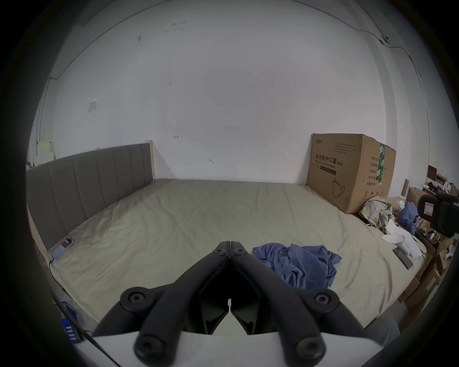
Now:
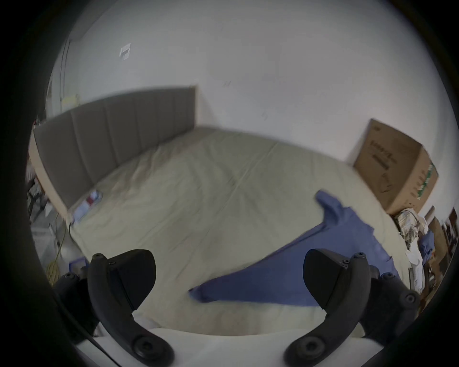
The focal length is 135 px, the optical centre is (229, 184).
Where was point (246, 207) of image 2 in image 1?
[183, 244]
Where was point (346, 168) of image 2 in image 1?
[297, 188]
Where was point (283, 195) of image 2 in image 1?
[219, 229]
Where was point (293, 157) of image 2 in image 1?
[239, 193]
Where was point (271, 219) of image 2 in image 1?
[204, 251]
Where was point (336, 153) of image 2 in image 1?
[285, 178]
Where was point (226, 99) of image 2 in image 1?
[177, 151]
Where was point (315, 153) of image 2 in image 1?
[264, 183]
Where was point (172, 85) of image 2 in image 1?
[130, 142]
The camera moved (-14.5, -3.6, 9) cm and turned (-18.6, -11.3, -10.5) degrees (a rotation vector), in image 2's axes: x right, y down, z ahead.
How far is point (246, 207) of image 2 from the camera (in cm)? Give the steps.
Same point in image 1: (183, 244)
Lens distortion: too large to triangulate
Depth ≈ 40.4 cm
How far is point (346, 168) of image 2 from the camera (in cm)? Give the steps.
Same point in image 1: (297, 188)
Lens distortion: too large to triangulate
Depth ≈ 82.5 cm
